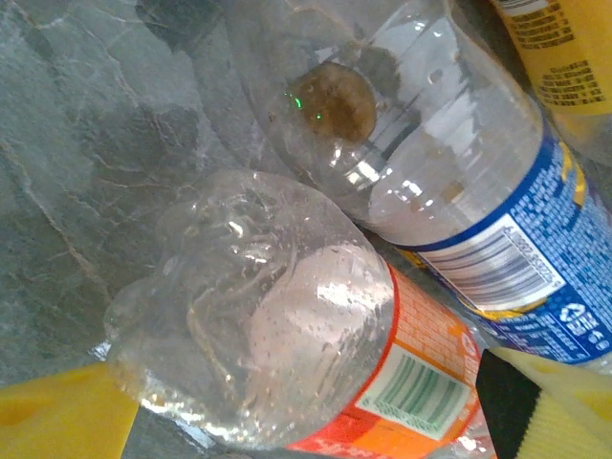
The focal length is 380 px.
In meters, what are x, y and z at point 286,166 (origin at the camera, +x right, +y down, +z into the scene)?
(-0.005, -0.021, 0.125)

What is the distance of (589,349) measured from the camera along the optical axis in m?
0.11

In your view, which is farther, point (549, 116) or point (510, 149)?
point (549, 116)

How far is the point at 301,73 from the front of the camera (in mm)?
121

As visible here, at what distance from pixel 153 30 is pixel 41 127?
0.131ft

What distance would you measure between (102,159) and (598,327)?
151 millimetres

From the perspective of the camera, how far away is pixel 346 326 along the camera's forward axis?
0.282 ft

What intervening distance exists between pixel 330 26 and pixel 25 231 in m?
0.11

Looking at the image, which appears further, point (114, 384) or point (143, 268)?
point (143, 268)

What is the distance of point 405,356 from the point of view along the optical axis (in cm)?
8.9

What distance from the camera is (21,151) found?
0.10 metres

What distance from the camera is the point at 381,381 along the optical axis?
3.37 inches

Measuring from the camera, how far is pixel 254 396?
0.260ft

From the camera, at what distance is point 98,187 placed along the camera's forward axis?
10.6 cm

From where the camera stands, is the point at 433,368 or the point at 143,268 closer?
the point at 433,368

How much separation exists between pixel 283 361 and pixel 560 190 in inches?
3.40

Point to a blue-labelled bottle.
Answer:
[478,220]

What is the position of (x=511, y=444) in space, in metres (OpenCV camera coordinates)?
(0.044, 0.045, 0.079)

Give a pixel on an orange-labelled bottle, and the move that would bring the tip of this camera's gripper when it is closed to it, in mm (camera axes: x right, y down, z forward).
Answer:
[287,344], offset (-4, -10, -12)
